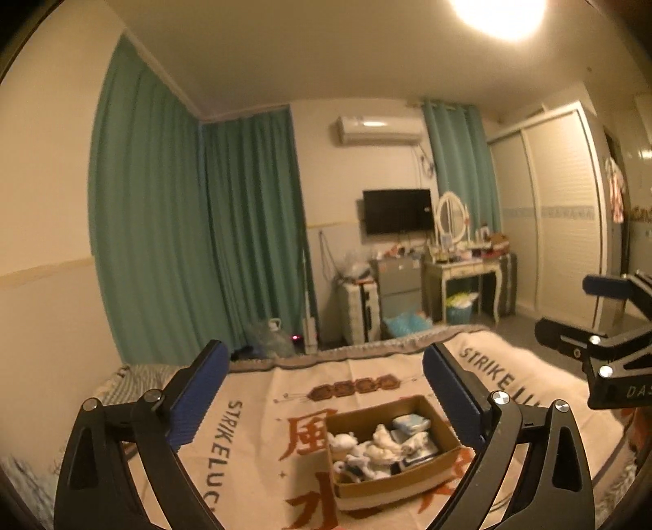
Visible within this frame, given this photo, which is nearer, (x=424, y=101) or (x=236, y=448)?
(x=236, y=448)

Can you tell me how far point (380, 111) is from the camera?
7.183 feet

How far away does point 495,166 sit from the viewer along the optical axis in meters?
2.26

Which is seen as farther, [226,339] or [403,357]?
[226,339]

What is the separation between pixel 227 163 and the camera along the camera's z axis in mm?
2172

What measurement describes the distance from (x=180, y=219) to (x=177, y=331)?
2.678 feet

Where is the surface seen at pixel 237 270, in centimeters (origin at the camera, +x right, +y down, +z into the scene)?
(-82.0, -3.8, 232.2)

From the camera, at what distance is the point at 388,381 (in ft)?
2.14

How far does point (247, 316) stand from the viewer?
7.813ft

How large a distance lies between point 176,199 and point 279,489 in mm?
1815

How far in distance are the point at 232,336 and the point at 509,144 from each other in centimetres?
361.5

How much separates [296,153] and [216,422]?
229.3 centimetres

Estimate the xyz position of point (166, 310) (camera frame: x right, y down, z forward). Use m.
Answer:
(-0.926, 0.218, 1.275)

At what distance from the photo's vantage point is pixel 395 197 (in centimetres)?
225.0

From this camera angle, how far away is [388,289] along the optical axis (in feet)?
6.69

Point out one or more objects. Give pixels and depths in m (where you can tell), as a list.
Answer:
- cream printed blanket (253, 440): 0.484 m
- brown cardboard box (401, 487)
- light blue tissue pack (410, 422): 0.415 m

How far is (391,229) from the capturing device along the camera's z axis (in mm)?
2308

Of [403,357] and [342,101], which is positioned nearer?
[403,357]
